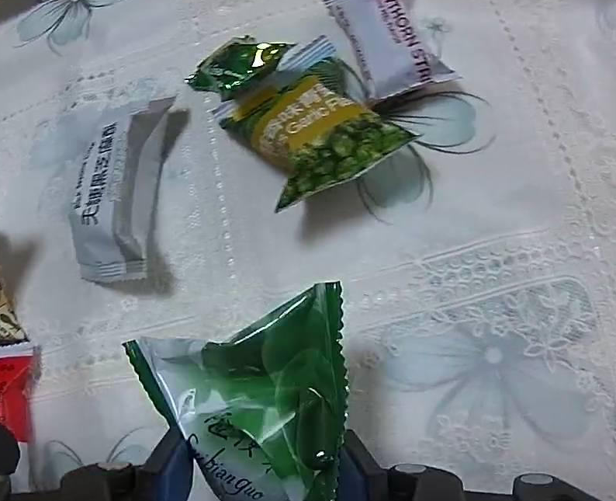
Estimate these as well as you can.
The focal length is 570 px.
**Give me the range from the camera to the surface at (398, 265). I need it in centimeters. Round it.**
It's about 19 centimeters away.

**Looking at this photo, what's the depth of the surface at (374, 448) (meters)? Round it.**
Roughly 0.17 meters.

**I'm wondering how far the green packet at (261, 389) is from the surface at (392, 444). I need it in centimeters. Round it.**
approx 6 centimeters

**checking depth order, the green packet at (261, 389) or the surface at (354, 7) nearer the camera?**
That's the green packet at (261, 389).

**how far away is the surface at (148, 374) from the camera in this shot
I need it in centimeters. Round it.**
Its depth is about 14 centimeters.

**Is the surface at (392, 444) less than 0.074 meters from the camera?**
No

